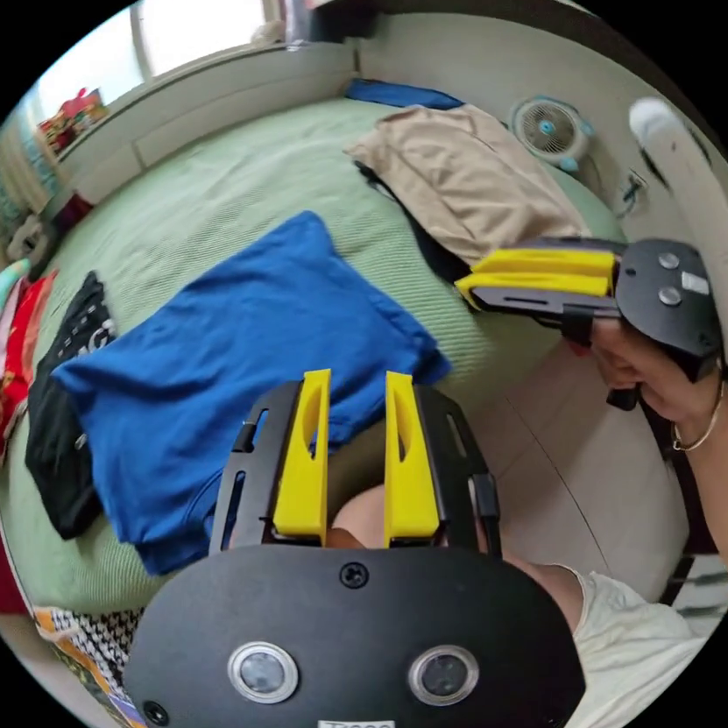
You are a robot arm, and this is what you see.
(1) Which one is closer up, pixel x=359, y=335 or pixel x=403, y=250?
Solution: pixel x=359, y=335
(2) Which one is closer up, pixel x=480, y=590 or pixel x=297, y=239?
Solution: pixel x=480, y=590
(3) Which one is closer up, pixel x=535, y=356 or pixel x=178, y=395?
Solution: pixel x=178, y=395
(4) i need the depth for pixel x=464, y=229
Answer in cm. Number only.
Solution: 24.2
